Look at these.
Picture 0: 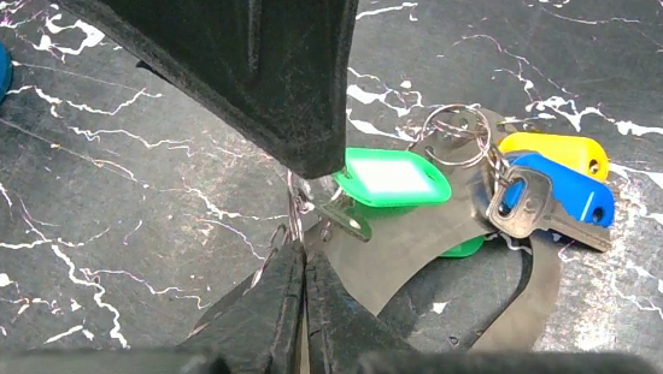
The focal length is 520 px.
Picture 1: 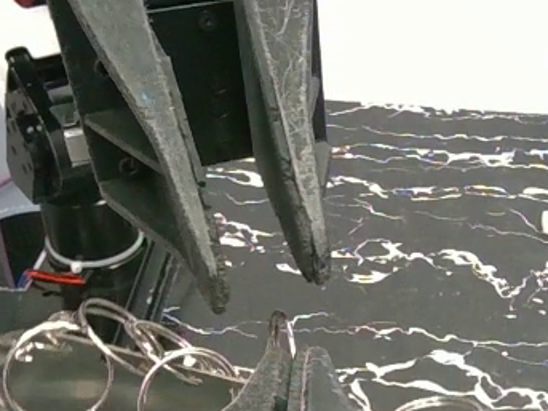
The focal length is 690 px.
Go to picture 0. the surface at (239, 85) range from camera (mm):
110
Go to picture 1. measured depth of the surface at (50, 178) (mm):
417
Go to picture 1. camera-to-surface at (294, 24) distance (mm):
175
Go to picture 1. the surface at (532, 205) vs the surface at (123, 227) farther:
surface at (532, 205)
